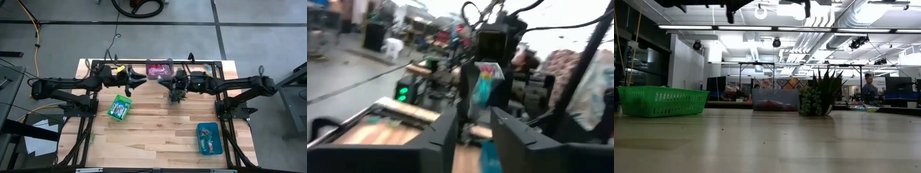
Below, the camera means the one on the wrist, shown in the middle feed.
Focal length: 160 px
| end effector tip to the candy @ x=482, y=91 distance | 0.08 m. |
